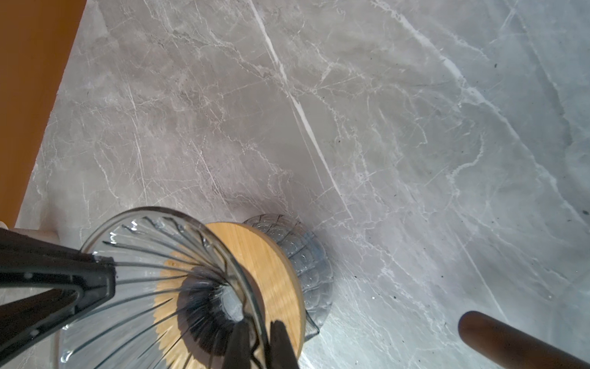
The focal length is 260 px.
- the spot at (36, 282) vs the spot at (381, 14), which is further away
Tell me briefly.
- The spot at (381, 14), I'd say.
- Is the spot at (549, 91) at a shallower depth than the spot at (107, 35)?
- yes
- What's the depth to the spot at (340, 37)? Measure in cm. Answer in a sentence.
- The camera is 27cm from the spot at (340, 37).
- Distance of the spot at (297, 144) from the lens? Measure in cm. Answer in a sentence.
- The depth is 26cm.
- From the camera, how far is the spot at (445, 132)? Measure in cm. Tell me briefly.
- 23cm or so.
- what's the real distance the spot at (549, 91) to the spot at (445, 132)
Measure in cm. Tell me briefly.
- Roughly 7cm.
